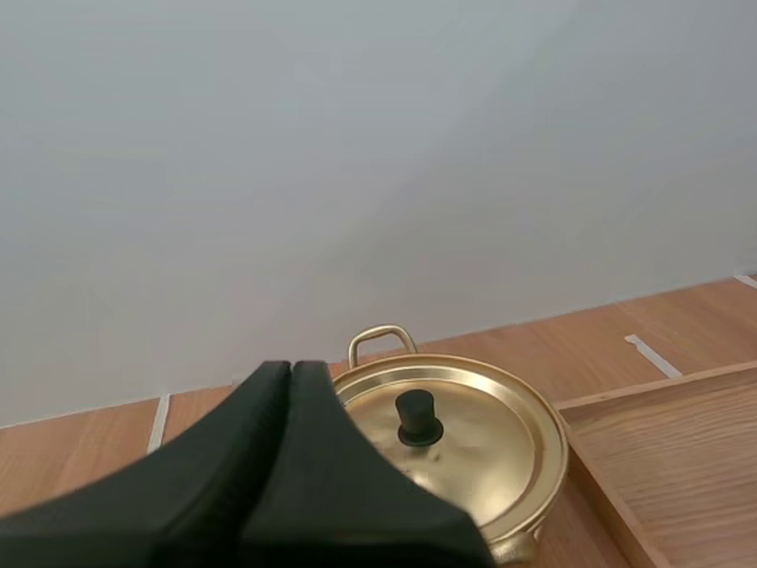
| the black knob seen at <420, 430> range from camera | 31 cm |
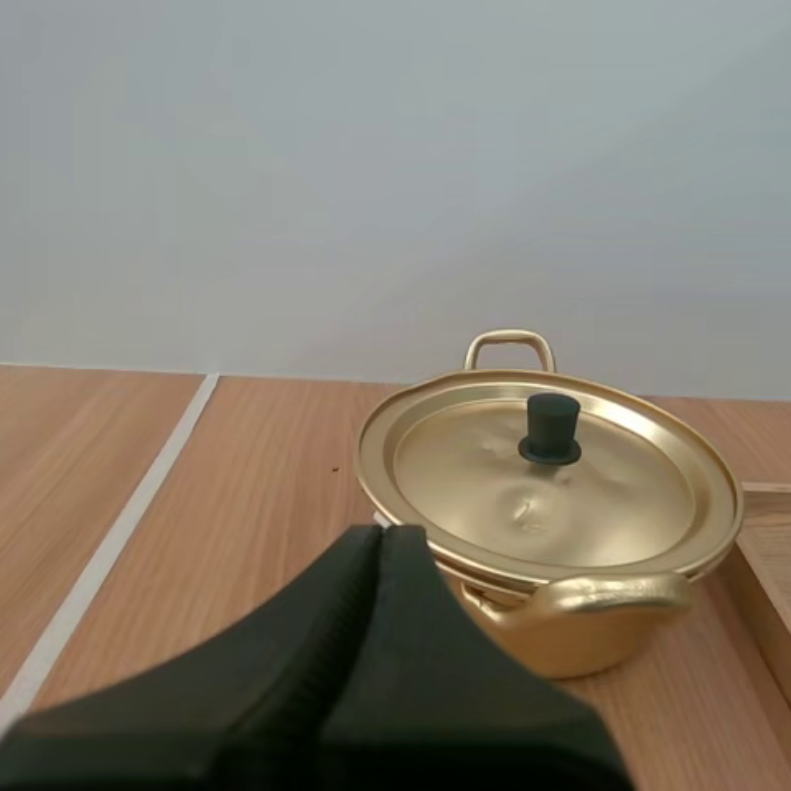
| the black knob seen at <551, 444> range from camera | 28 cm |
